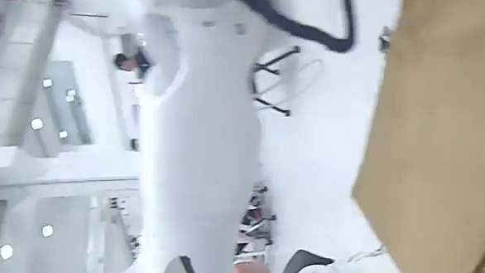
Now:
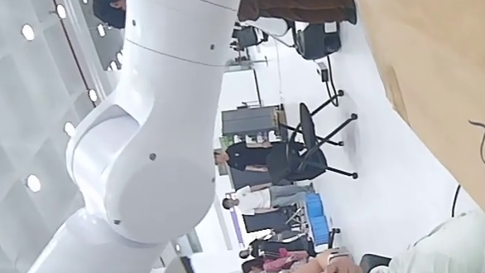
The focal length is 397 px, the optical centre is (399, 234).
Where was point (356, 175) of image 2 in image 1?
[288, 113]
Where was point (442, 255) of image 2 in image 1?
out of view
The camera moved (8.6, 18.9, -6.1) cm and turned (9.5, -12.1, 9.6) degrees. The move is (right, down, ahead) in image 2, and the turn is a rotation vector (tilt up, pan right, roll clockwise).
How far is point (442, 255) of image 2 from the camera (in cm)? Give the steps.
In image 1: out of view, so can't triangulate
Depth ≈ 89.1 cm
